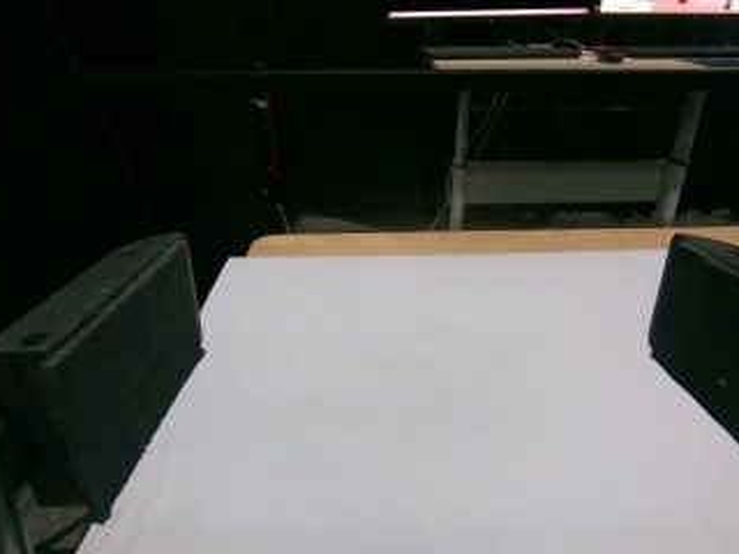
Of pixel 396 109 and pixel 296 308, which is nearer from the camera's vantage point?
pixel 296 308

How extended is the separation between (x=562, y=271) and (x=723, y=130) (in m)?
2.512

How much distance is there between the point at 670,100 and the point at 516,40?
856 millimetres

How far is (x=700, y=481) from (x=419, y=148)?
188.1cm

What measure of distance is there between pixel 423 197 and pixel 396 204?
122mm

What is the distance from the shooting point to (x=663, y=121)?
2089mm

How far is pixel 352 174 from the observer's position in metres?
2.093

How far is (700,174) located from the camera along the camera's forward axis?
2.395m

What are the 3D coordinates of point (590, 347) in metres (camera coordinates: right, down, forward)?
(0.152, 0.048, 0.338)

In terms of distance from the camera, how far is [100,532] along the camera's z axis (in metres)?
0.223

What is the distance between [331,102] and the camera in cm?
197.5

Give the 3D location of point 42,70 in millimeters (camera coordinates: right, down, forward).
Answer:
(-662, -420, 1035)

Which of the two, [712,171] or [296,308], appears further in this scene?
[712,171]

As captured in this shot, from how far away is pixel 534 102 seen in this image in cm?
207.6

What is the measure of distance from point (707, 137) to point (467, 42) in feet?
4.637

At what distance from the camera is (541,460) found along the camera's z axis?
0.252m

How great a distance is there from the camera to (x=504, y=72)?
1.084 metres

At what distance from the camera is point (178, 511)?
231 millimetres

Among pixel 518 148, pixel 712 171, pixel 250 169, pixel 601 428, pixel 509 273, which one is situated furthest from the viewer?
pixel 712 171

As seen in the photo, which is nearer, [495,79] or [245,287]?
[245,287]

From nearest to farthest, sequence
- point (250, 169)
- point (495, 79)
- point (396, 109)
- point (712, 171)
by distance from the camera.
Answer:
point (495, 79) < point (250, 169) < point (396, 109) < point (712, 171)

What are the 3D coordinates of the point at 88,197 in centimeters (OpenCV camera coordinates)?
(-64.3, -18.3, 117.0)

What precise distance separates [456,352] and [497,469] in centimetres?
9.9
